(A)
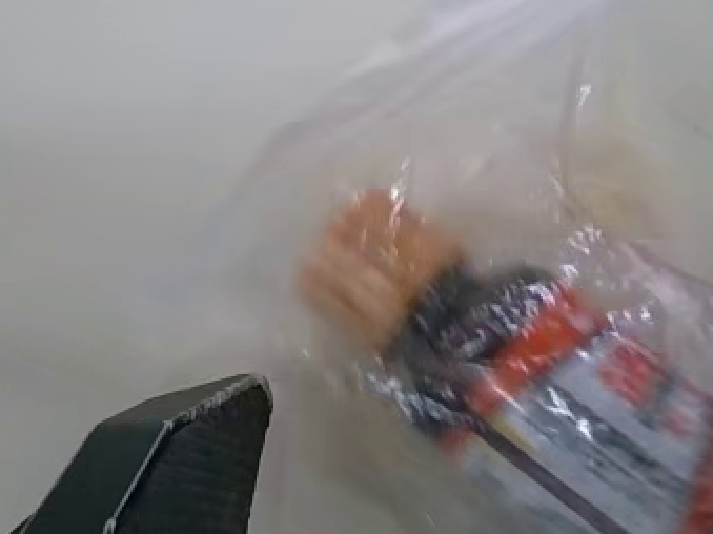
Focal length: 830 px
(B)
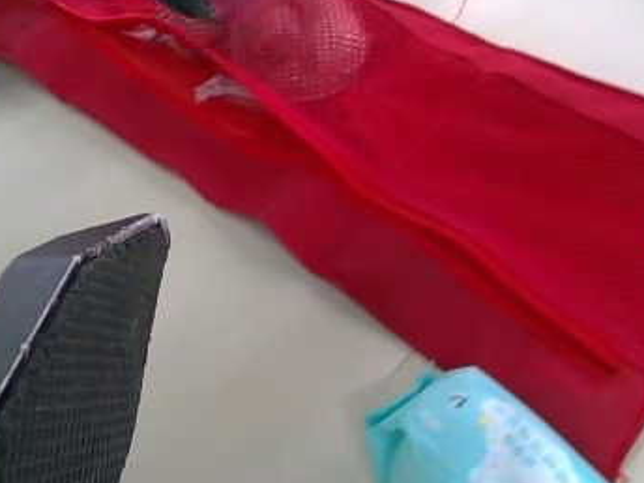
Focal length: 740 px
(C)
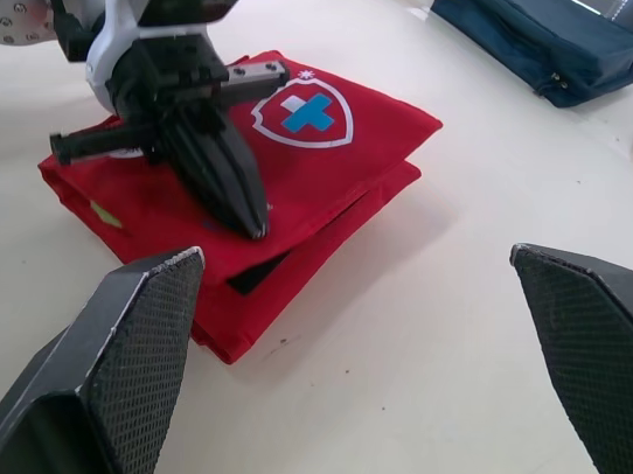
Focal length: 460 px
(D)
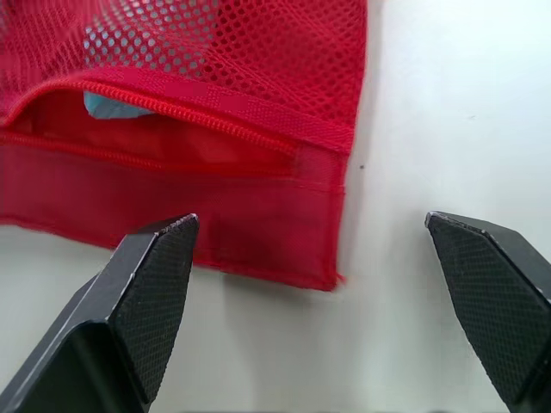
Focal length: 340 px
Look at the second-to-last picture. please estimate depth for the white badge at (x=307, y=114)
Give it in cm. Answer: 28.1
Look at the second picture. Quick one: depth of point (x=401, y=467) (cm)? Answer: 23.1
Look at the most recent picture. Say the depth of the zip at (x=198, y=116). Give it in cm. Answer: 10.3
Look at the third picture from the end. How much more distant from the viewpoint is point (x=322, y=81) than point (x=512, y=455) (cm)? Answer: 13.5
